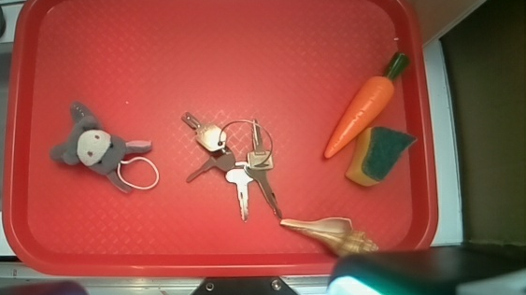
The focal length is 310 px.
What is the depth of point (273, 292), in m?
0.25
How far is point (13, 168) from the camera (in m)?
0.27
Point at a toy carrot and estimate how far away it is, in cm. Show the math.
Location: (361, 113)
Edge pixels: (355, 97), (377, 116)
Span in the image = √((377 − 355)² + (116 − 97)²) = 29 px
Real span ≈ 2.8 cm
Distance from the camera = focal length × real span ÷ span in the image = 310 × 2.8 ÷ 29 = 29.9 cm
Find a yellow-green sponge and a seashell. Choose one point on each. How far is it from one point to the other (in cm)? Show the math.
Yellow-green sponge: pixel (376, 154), depth ≈ 28.1 cm
Seashell: pixel (332, 232), depth ≈ 28.0 cm
Gap in the image plane ≈ 8.4 cm
Depth gap = 28.1 − 28.0 = 0.1 cm
Straight-line distance = √(gap in the image plane² + depth gap²) = √(8.4² + 0.1²) = 8.4 cm
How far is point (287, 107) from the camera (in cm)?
29.7
